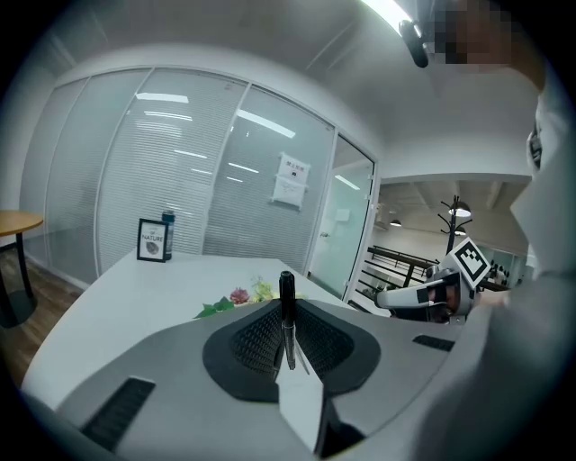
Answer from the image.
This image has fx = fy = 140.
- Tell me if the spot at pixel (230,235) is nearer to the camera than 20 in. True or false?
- false
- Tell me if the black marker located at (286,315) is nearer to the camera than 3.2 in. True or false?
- false
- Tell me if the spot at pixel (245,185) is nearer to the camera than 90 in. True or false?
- true
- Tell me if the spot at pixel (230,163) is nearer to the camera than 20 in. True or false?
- false
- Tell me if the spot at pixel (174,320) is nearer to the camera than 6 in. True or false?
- false
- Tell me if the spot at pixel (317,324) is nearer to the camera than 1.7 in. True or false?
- false
